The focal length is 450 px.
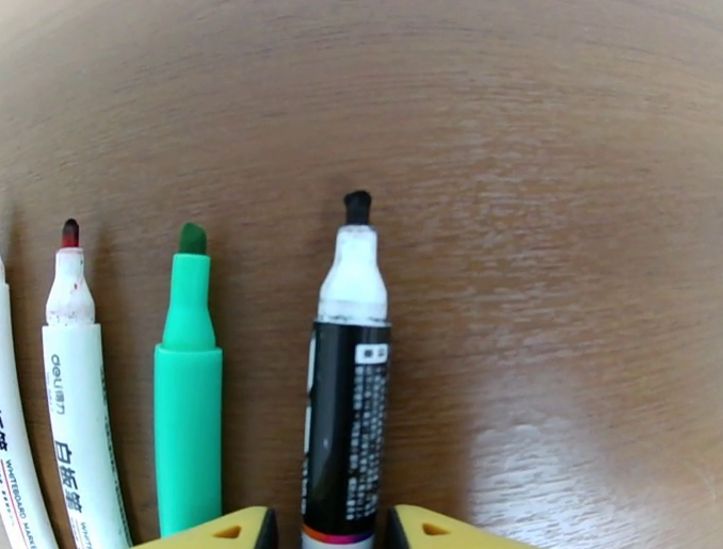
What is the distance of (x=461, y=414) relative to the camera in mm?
91

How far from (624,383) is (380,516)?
6.4 cm

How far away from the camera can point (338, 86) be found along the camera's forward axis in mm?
96

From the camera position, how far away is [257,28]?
98mm

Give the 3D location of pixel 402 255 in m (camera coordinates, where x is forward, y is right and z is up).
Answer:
(0.093, 0.008, 0.004)

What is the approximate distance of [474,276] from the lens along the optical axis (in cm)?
9.2

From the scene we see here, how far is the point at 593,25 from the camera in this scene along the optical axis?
0.09 m

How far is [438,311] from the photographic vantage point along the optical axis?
3.62 inches

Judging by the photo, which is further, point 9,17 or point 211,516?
point 9,17

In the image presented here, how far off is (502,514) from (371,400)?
46 mm

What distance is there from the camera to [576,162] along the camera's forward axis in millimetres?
92

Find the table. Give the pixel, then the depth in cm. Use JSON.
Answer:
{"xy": [571, 152], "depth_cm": 9.2}

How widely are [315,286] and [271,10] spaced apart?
0.07 m

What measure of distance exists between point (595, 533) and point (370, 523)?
6.1 cm

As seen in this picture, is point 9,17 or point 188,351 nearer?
point 188,351

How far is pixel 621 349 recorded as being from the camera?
0.09 meters

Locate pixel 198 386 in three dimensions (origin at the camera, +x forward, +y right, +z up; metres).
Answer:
(0.083, -0.032, -0.022)
